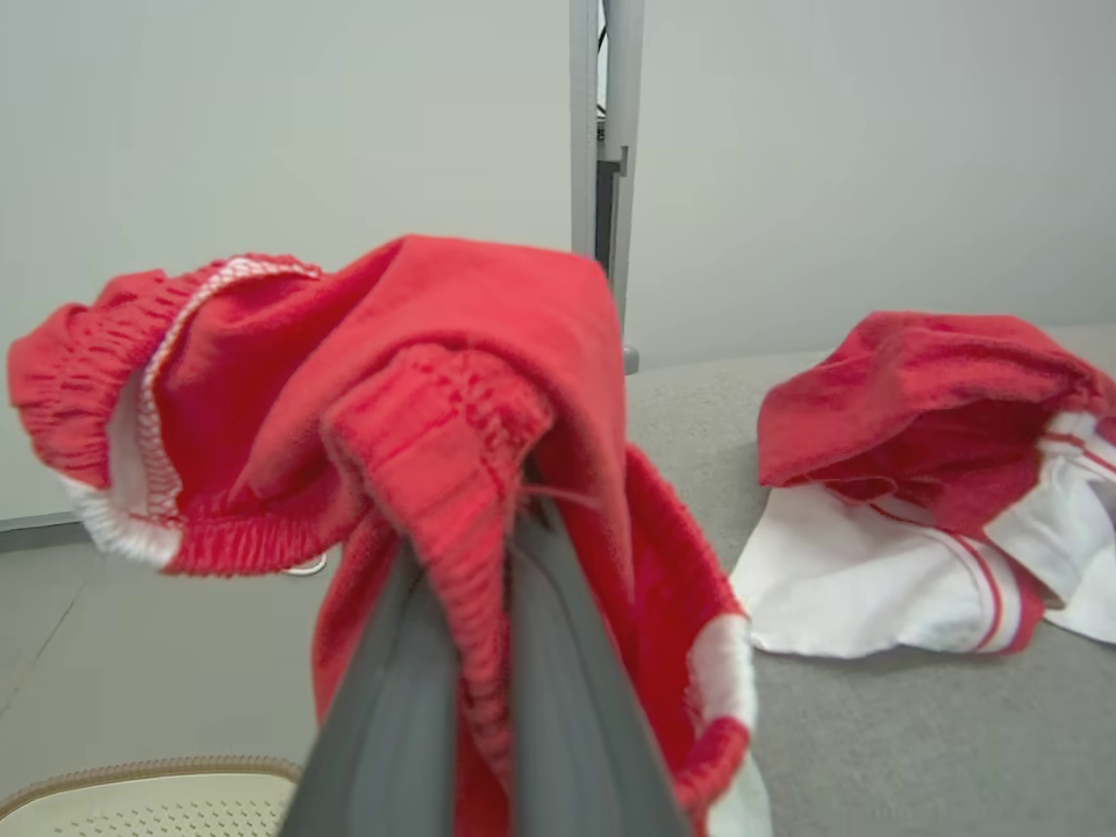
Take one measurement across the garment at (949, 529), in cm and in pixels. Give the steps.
Real span ≈ 13.8 cm
Opposite edges: (949, 315), (950, 650)
Span in pixels = sqrt((950 - 949)^2 + (650 - 315)^2) = 335 px
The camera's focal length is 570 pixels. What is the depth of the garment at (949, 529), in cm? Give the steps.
Distance = focal length * real span / span in pixels = 570 * 13.8 / 335 = 23.5 cm
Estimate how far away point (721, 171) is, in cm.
67.6
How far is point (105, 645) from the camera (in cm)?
72.6
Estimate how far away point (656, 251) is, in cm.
72.6
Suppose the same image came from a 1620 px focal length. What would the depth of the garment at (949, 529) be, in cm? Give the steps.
Distance = focal length * real span / span in pixels = 1620 * 13.8 / 335 = 66.7 cm
